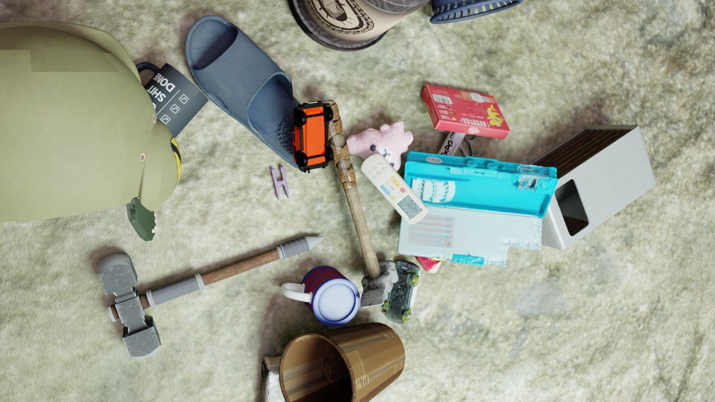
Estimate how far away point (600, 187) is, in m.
0.855
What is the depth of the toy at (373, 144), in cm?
80.3
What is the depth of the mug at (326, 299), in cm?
79.0
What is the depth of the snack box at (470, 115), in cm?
83.6
